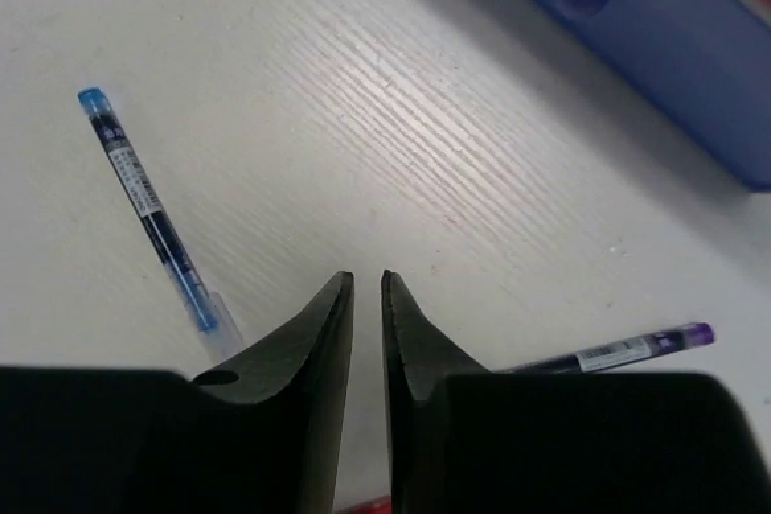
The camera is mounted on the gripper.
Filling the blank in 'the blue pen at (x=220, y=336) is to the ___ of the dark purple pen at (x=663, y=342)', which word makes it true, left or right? left
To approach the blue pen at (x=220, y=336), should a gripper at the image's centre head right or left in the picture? left
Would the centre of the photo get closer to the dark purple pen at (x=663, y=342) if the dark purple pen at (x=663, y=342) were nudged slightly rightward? no
